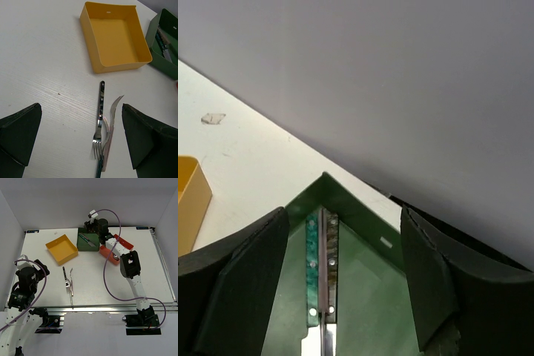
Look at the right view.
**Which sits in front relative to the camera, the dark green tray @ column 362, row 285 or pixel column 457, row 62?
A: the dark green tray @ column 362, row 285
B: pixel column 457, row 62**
B: pixel column 457, row 62

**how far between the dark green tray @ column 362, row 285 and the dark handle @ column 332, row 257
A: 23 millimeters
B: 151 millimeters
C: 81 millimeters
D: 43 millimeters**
D: 43 millimeters

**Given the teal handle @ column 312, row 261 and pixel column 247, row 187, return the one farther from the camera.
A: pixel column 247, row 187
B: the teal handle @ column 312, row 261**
A: pixel column 247, row 187

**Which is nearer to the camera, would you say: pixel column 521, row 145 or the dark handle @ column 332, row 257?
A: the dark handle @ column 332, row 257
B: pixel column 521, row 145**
B: pixel column 521, row 145

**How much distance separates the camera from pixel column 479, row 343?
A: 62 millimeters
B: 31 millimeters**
A: 62 millimeters

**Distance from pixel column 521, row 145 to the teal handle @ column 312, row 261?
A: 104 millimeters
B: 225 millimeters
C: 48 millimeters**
B: 225 millimeters

